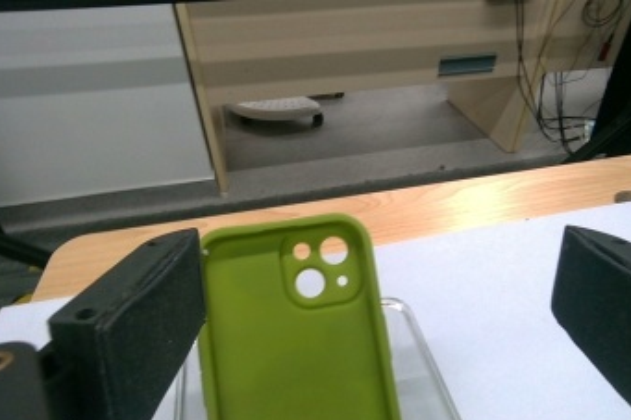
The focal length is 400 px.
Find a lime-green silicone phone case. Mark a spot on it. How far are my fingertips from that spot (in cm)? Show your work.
Where the fingertips would meet: at (374, 244), depth ≈ 11.2 cm
Lime-green silicone phone case: at (291, 341), depth ≈ 17.1 cm
Forward = object depth - fingertip depth = 17.1 - 11.2 = 5.9 cm
Right of the fingertips ≈ -3.0 cm
Down from the fingertips ≈ 4.5 cm
Total distance = √(forward² + right² + down²) = √(5.9² + (-3.0)² + 4.5²) = 8.0 cm
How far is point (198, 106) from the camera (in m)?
1.232
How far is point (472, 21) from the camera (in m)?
1.266
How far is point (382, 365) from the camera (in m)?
0.167
